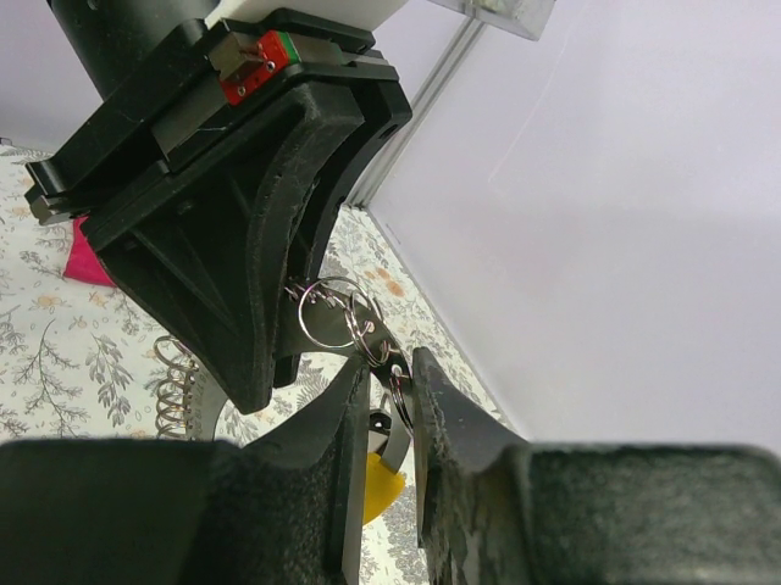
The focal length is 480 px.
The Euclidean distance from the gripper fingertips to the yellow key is 0.043 m.
